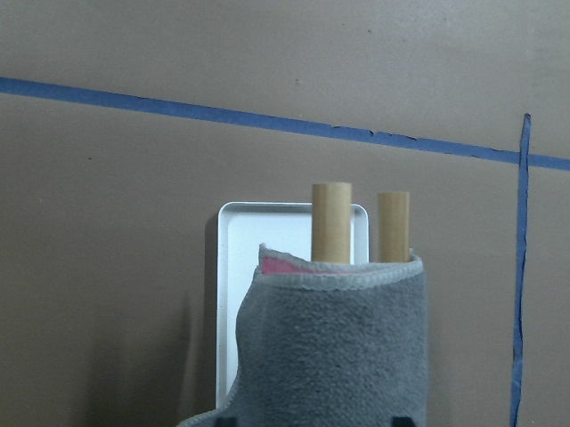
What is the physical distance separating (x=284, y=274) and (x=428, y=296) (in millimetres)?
198

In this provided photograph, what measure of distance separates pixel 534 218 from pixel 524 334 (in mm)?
95

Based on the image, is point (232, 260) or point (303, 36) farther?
point (303, 36)

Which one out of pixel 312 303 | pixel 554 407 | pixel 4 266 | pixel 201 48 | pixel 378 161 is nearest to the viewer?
pixel 312 303

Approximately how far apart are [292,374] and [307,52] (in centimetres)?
23.5

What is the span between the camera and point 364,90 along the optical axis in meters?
0.31

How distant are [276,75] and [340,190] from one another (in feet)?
0.56

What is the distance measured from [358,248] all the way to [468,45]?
7.47 inches

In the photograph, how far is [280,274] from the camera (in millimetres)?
155

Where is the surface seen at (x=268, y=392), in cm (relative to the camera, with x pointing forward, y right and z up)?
(16.0, -0.7, -6.8)

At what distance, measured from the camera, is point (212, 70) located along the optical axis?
28.8 centimetres

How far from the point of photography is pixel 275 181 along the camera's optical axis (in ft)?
0.96

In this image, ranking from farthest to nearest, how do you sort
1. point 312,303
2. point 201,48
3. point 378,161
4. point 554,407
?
1. point 554,407
2. point 378,161
3. point 201,48
4. point 312,303

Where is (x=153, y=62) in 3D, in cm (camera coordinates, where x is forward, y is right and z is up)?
(28.0, -8.9, 10.4)

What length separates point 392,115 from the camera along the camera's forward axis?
0.32m

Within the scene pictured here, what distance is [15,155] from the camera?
25.8cm

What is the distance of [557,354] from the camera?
1.103ft

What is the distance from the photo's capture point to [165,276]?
27.3 centimetres

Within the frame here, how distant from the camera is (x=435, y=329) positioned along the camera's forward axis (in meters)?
0.31

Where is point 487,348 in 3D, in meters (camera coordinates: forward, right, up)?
(0.323, 0.158, -0.103)

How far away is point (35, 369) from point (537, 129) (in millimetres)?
411

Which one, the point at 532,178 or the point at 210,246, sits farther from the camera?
the point at 532,178
